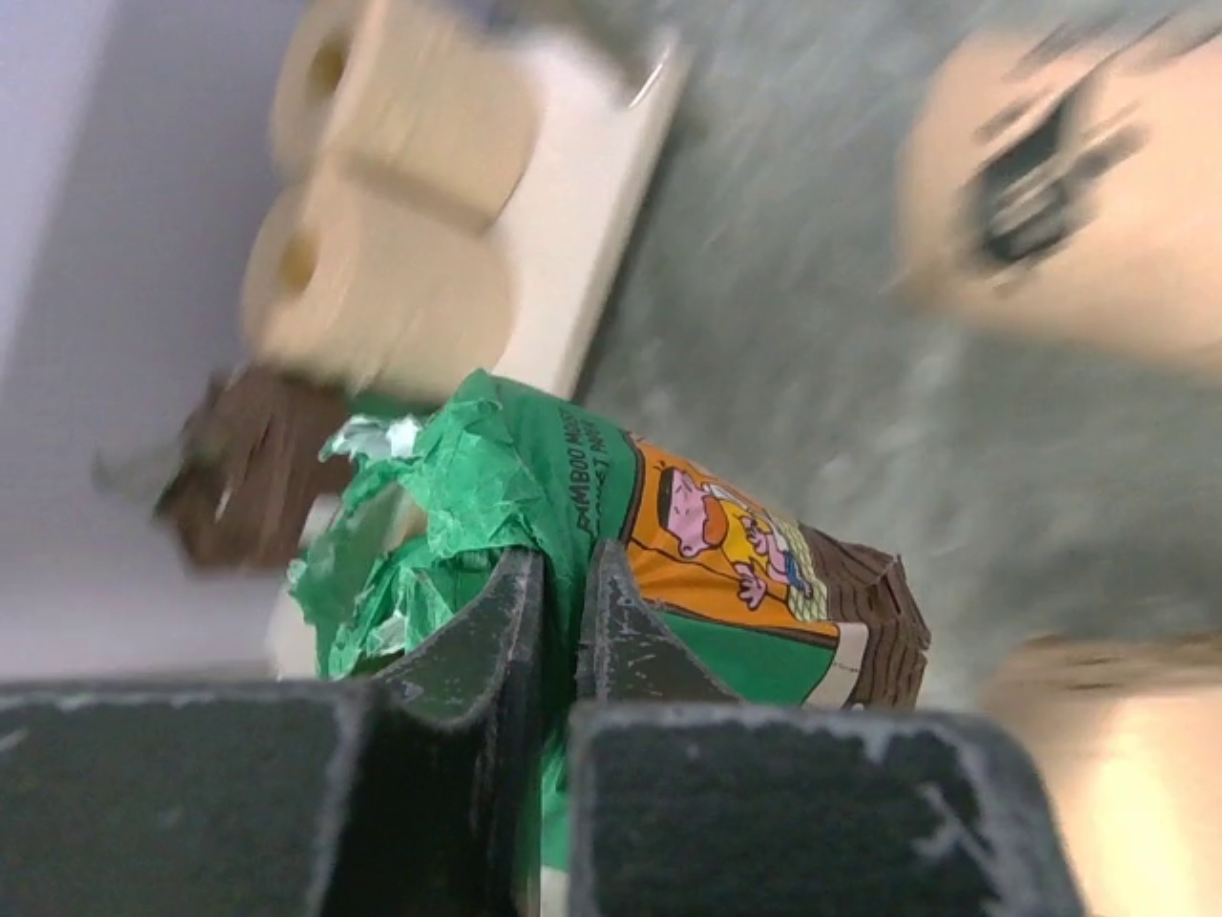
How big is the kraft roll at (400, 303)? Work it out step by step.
Physical span ≈ 15.0 cm
Edge pixels: (252, 250), (505, 341)
Span in pixels = √((505 - 252)² + (341 - 250)²) = 269 px
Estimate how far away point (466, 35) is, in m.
0.410
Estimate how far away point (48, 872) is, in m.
0.035
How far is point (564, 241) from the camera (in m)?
0.424
